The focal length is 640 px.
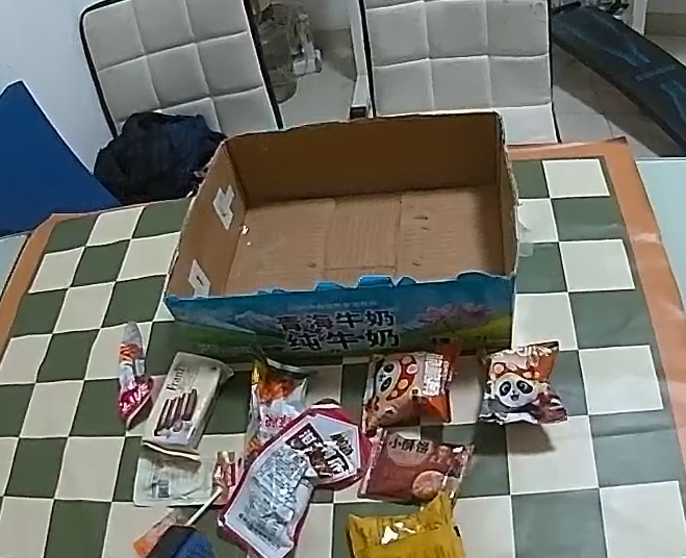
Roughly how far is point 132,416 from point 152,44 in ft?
3.177

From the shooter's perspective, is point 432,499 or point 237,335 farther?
point 237,335

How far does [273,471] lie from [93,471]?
0.217 m

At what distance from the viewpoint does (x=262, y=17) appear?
2151 millimetres

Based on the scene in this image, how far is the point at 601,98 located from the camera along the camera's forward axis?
6.629 feet

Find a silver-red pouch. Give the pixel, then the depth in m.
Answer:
(276, 503), 0.526 m

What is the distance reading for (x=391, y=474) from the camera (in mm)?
541

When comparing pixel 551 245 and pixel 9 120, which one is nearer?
pixel 551 245

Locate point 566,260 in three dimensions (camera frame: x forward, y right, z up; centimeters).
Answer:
(66.8, 24.1, 2.3)

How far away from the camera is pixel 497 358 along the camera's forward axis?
0.566m

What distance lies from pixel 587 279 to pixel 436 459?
0.261m

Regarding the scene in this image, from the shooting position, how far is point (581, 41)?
6.305ft

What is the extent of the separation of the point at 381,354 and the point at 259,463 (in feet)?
0.531

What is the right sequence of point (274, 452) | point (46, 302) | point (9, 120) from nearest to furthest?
1. point (274, 452)
2. point (46, 302)
3. point (9, 120)

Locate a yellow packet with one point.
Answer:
(411, 557)

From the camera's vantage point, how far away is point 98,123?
4.567 ft

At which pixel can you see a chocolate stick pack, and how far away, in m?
(182, 406), 0.618 m

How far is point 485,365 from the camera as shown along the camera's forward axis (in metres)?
0.584

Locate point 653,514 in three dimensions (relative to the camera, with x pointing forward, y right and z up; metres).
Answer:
(0.469, 0.258, -0.197)

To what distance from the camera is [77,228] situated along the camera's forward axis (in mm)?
892
